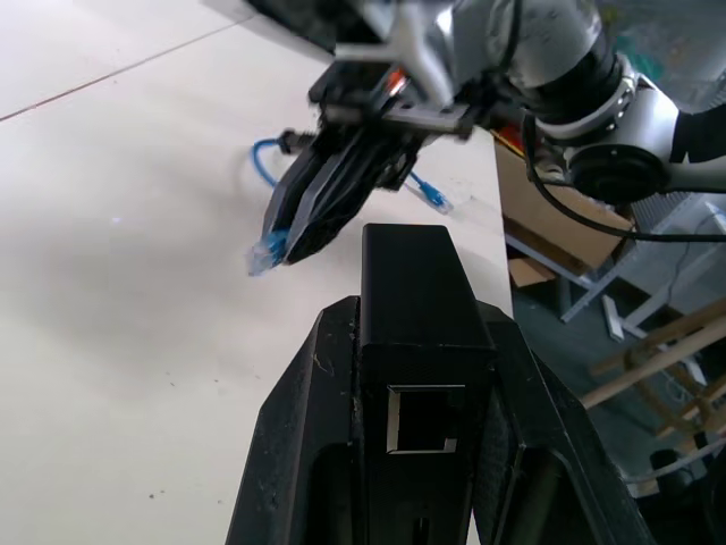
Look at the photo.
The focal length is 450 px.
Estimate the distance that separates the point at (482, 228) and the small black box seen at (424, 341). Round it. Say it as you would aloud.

forty centimetres

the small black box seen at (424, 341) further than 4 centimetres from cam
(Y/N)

Y

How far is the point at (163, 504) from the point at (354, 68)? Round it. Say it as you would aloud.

nineteen centimetres

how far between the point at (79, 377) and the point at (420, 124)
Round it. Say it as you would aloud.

eighteen centimetres

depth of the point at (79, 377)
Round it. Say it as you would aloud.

eighteen centimetres

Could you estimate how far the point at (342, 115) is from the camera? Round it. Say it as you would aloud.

nineteen centimetres

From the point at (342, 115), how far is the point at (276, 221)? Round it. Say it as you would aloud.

five centimetres

